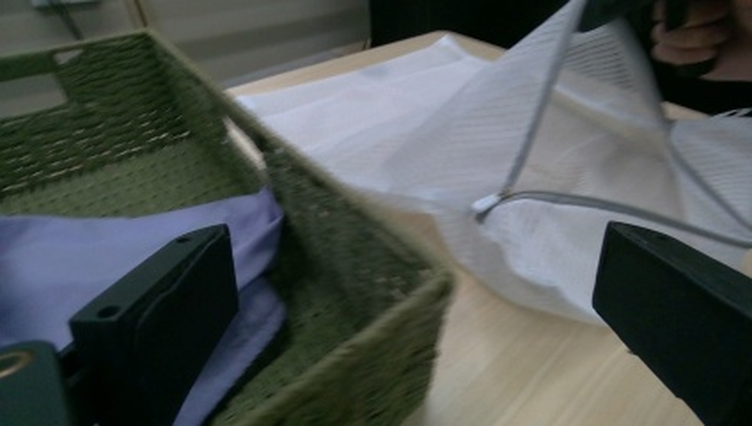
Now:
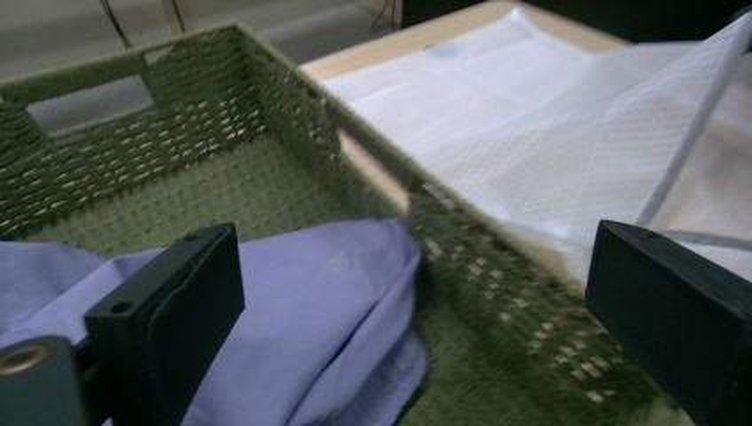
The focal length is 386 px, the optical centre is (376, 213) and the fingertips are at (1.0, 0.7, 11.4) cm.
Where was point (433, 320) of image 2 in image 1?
[308, 290]
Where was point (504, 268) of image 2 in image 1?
[340, 217]
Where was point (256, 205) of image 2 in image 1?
[163, 196]
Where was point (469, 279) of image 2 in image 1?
[319, 233]
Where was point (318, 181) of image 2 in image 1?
[227, 177]
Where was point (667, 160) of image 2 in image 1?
[524, 126]
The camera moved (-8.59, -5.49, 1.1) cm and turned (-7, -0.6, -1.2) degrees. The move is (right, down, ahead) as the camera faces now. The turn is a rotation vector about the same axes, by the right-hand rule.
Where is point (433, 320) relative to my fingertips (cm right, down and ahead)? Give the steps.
Same point in image 1: (308, 290)
Lens distortion: small
Without the rotation = (308, 290) rotated by (7, 0.6, 1.2) degrees = (312, 240)
Parallax in x = 312 - 433 = -121 px
Pixels from centre = 312 - 376 = -64 px
Depth = (focal length * move right - pixels from centre * move ahead) / parallax = (386 * (-8.59) - (-64) * 1.1) / (-121) = (-3315.74 - (-70.4)) / (-121) = -3245.34 / (-121) = 26.8 cm
Right of the camera = (x - centre x) * depth / focal length = (433 - 376) * 26.8 / 386 = 4.0 cm
Down from the camera = (y - centre y) * depth / focal length = (320 - 213) * 26.8 / 386 = 7.4 cm
From the fingertips = (right, down, depth) - fingertips = (4.0, 7.4, 26.8) - (1.0, 0.7, 11.4) = (3.0, 6.7, 15.4) cm
Between the fingers? no
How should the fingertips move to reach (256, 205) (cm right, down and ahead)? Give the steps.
Same point in image 1: (163, 196)
Lens distortion: small
Without the rotation = (163, 196) rotated by (7, 0.6, 1.2) degrees = (166, 144)
Parallax in x = 166 - 256 = -90 px
Pixels from centre = 166 - 376 = -210 px
Depth = (focal length * move right - pixels from centre * move ahead) / parallax = (386 * (-8.59) - (-210) * 1.1) / (-90) = (-3315.74 - (-231)) / (-90) = -3084.74 / (-90) = 34.3 cm
Right of the camera = (x - centre x) * depth / focal length = (256 - 376) * 34.3 / 386 = -10.7 cm
Down from the camera = (y - centre y) * depth / focal length = (205 - 213) * 34.3 / 386 = -0.7 cm
From the fingertips = (right, down, depth) - fingertips = (-10.7, -0.7, 34.3) - (1.0, 0.7, 11.4) = (-11.7, -1.4, 22.9) cm
Between the fingers? no
